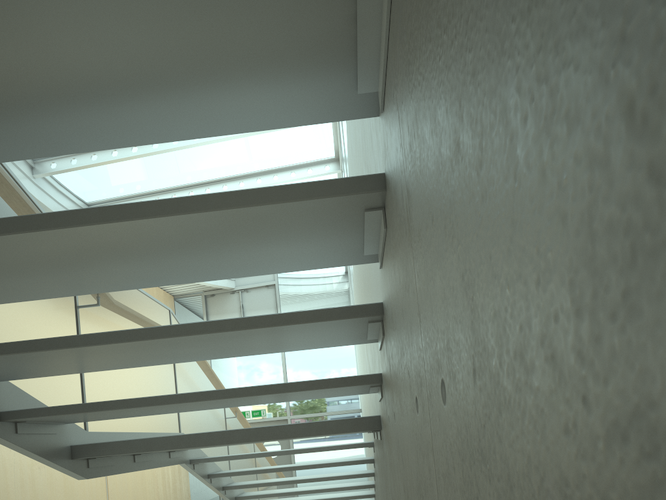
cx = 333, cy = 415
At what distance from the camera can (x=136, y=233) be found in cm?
125

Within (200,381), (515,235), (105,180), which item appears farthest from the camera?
(105,180)

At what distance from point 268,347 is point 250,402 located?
0.47 meters

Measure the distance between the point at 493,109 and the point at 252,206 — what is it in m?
0.90

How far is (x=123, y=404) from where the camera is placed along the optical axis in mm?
2157

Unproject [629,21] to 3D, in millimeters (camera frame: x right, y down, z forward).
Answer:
(101, -134, 188)

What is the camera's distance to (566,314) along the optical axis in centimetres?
27

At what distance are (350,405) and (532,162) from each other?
14180 millimetres

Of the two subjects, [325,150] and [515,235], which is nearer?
[515,235]

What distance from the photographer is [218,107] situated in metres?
1.07

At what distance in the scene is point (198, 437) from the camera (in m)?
2.66

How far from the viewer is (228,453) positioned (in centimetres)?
595

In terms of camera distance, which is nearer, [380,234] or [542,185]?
[542,185]

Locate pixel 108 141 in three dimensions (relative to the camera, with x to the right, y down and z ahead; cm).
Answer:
(-47, -57, 115)

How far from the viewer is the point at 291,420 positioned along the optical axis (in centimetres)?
1452

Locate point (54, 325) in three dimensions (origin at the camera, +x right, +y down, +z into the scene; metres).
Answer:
(-1.36, -0.44, 2.70)

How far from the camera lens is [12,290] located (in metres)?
1.57

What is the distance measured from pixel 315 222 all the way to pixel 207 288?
13.9m

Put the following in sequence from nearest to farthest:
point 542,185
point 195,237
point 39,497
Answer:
point 542,185
point 195,237
point 39,497

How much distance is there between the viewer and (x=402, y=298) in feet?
3.40

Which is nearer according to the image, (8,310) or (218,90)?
(218,90)

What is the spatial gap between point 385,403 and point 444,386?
1.41 meters

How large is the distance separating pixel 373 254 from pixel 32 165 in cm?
837
